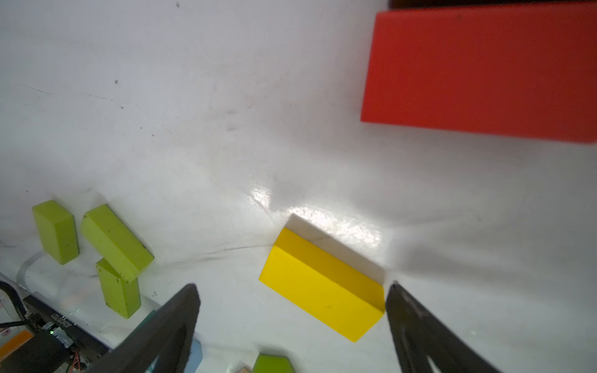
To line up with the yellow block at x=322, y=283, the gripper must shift right.
